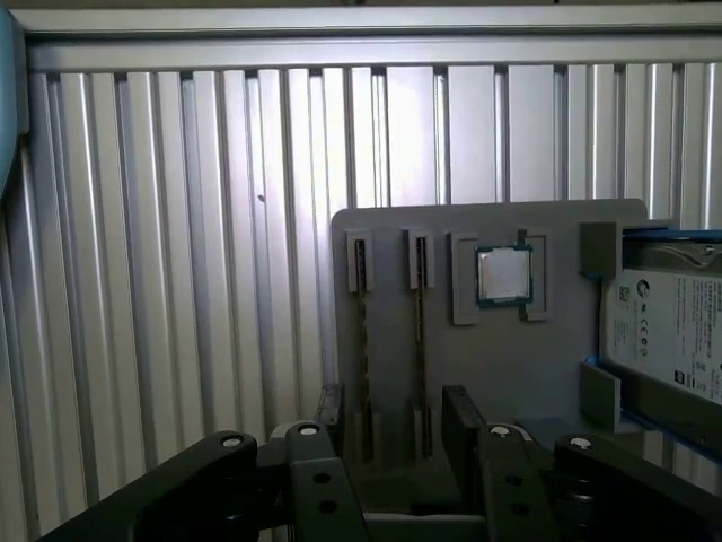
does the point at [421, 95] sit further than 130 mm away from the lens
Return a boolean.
True
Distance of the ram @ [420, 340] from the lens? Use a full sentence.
The estimated depth of the ram @ [420, 340] from the camera is 28.4 cm.
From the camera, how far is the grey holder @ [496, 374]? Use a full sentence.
The grey holder @ [496, 374] sits 29.3 cm from the camera.
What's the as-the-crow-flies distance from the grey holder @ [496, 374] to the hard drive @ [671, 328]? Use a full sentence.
Measured in 3D, the distance from the grey holder @ [496, 374] to the hard drive @ [671, 328] is 10.3 cm.
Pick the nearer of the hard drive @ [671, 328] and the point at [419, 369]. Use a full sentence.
Comparing the hard drive @ [671, 328] and the point at [419, 369], the smaller distance from the camera belongs to the hard drive @ [671, 328].
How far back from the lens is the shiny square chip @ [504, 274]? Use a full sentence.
The range from the camera to the shiny square chip @ [504, 274] is 27.6 cm.
